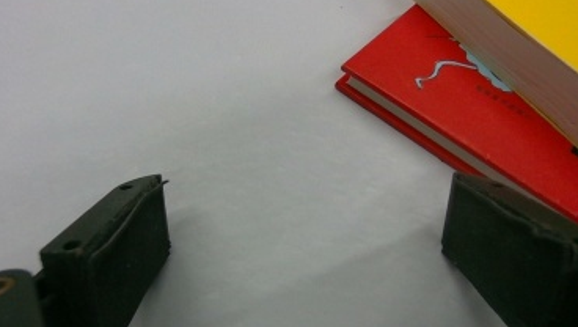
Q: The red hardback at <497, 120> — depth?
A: 110 millimeters.
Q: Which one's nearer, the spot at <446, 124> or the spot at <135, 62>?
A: The spot at <446, 124>.
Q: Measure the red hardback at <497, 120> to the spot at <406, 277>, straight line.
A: 58 millimeters.
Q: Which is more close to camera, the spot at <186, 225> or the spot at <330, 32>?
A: The spot at <186, 225>.
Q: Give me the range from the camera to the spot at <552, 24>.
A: 107 millimeters.
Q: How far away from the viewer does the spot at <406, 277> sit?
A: 97 millimeters.
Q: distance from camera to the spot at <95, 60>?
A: 133 millimeters.
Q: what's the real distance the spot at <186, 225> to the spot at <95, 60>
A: 82 millimeters.
